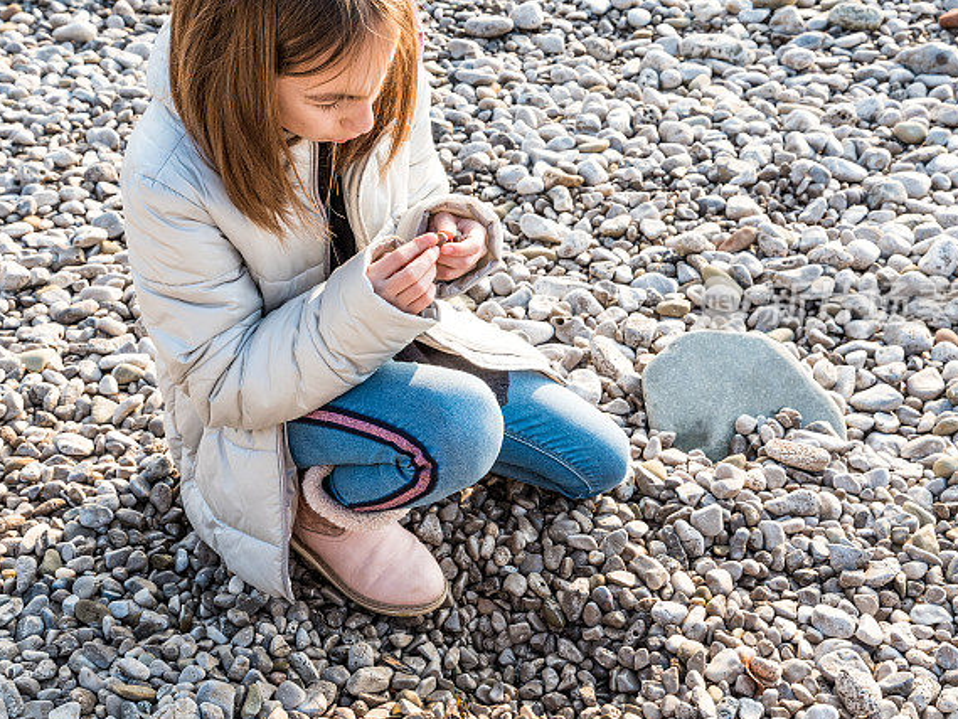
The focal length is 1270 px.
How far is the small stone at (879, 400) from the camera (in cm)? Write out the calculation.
Opposite edges: (849, 400), (903, 397)
Real size ≈ 13.8 cm
Size in the image = √((903 - 849)² + (400 - 397)²) = 54 px
Depth = focal length · real size / size in the image = 1270 · 13.8 / 54 = 324.6 cm
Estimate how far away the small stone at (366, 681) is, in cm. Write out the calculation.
Opposite edges: (346, 682), (391, 678)
Real size ≈ 9.1 cm
Size in the image = √((391 - 346)² + (682 - 678)²) = 45 px
Depth = focal length · real size / size in the image = 1270 · 9.1 / 45 = 256.8 cm
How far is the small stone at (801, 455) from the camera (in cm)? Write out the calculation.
Opposite edges: (764, 445), (829, 464)
Real size ≈ 15.7 cm
Size in the image = √((829 - 764)² + (464 - 445)²) = 68 px
Depth = focal length · real size / size in the image = 1270 · 15.7 / 68 = 293.2 cm
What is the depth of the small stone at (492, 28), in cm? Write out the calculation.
Opposite edges: (463, 26), (514, 26)
Real size ≈ 18.3 cm
Size in the image = 514 - 463 = 51 px
Depth = focal length · real size / size in the image = 1270 · 18.3 / 51 = 455.7 cm
